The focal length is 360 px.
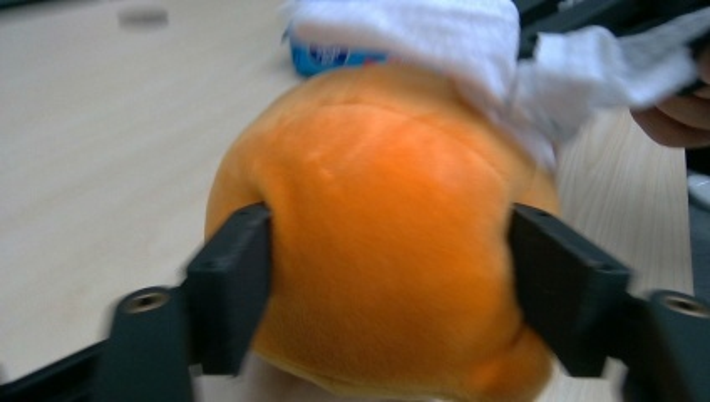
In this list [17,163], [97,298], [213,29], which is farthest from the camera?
[213,29]

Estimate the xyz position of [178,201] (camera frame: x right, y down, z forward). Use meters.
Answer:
(-0.102, 0.000, 0.210)

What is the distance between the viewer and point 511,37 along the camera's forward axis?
88 millimetres

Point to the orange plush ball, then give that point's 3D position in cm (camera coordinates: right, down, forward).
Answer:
[377, 243], at (0.5, 0.9, 7.5)

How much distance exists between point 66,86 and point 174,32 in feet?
0.417

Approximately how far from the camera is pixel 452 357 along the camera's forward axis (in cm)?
7.6

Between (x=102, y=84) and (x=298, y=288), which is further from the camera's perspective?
(x=102, y=84)

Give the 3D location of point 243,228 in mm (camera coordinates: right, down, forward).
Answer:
(-22, 5, 73)

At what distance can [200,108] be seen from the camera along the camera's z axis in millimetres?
279

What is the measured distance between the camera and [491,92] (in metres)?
0.090

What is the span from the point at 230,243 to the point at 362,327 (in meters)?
0.033

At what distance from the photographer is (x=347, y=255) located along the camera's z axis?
0.076 meters

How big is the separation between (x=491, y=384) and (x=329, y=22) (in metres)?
0.094

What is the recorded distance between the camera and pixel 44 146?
23.3cm

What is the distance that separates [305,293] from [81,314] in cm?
13.9

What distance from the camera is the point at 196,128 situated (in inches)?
10.26

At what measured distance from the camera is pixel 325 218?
0.077 metres

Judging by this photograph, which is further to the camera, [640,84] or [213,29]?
[213,29]
